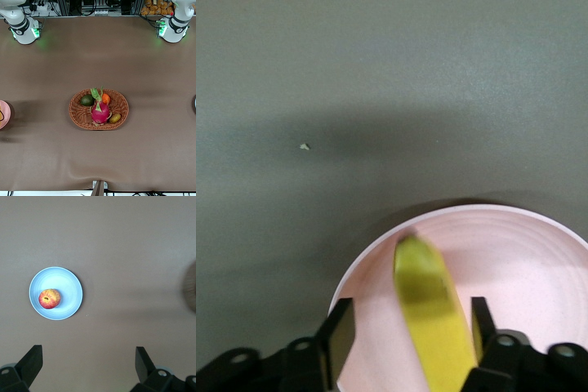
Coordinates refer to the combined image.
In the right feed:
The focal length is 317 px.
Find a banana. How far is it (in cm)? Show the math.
Position in the image: (433, 314)
Edges: (406, 323), (460, 304)
Size in pixels = √((460 − 406)² + (323 − 304)²) = 57 px
Physical size ≈ 3.4 cm
Depth = focal length × physical size ÷ size in pixels = 317 × 3.4 ÷ 57 = 18.9 cm
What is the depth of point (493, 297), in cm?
21.3
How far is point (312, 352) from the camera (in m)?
0.11
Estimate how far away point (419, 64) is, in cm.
18.8
